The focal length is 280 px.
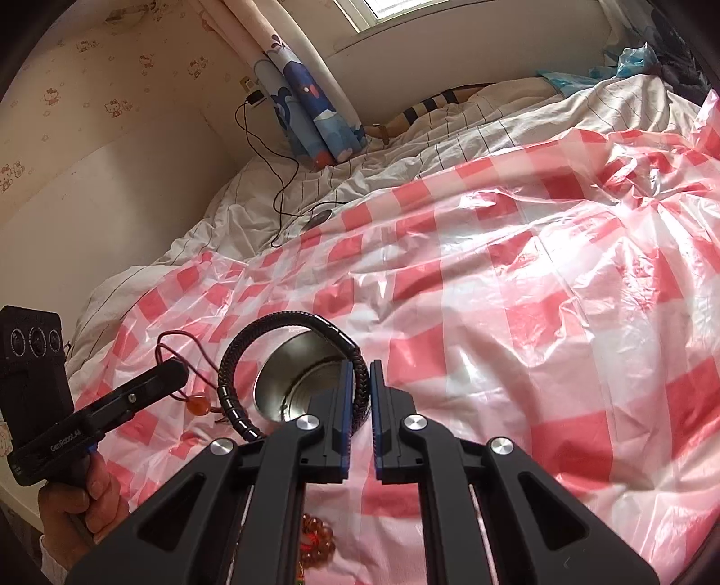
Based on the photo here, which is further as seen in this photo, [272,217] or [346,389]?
[272,217]

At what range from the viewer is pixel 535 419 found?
130 mm

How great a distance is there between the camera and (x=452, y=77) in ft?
2.148

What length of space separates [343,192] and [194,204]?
2.047 feet

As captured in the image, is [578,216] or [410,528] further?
[578,216]

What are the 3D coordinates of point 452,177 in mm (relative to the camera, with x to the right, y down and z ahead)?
(139, -191, 377)

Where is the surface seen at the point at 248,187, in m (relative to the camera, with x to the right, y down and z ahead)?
(-0.346, -0.353, 0.748)

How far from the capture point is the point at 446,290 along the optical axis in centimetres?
27.0

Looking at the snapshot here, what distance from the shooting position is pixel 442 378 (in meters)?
0.197

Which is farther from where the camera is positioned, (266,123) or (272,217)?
(266,123)

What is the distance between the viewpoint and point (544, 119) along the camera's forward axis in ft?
1.214

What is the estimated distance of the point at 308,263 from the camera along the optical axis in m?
0.446

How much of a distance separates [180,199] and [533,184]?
1048 millimetres

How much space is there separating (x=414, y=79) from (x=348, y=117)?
0.274m

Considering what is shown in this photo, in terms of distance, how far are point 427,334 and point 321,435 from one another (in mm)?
182

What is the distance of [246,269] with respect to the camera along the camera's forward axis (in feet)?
1.981

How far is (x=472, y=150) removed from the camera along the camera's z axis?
47.1 centimetres
